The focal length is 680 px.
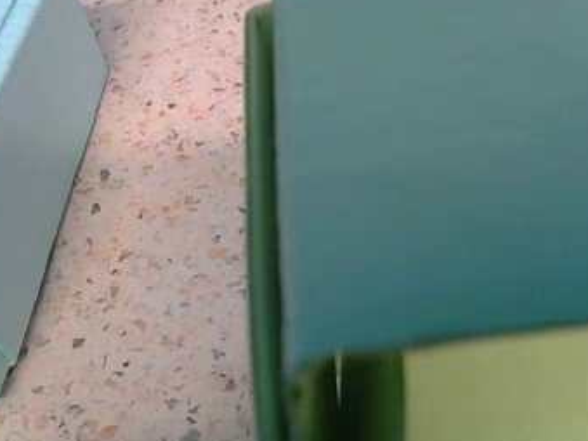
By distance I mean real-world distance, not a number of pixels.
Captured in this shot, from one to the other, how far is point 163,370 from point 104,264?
0.036 metres

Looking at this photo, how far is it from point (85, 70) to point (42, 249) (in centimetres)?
5.8

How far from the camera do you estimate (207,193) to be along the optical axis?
0.595 ft

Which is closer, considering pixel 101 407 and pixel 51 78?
pixel 101 407

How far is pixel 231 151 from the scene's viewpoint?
0.621ft

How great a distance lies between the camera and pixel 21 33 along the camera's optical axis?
6.54 inches

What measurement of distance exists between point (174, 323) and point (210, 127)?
6.3cm

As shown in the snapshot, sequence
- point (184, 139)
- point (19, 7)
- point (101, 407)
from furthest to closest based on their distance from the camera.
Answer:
point (184, 139)
point (19, 7)
point (101, 407)

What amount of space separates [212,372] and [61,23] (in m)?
0.102

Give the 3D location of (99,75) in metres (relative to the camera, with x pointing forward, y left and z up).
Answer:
(0.209, 0.058, 0.043)

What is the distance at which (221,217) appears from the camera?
6.91 inches

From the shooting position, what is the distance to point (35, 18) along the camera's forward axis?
17.1cm

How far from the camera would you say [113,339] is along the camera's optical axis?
159mm

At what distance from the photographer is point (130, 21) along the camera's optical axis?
0.770 feet

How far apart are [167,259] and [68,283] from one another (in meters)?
0.025

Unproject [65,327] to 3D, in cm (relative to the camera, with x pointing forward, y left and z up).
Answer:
(16.3, 5.4, -2.6)

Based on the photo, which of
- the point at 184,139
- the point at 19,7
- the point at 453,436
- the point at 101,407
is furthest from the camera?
the point at 184,139

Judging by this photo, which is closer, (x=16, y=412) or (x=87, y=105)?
(x=16, y=412)

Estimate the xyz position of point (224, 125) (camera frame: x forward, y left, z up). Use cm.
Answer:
(19.6, 2.0, 2.7)

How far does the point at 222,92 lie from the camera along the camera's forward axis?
0.205m

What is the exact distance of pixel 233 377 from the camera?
0.148 m

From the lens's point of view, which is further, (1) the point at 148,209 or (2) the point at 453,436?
(1) the point at 148,209

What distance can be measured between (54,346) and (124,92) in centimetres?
8.6
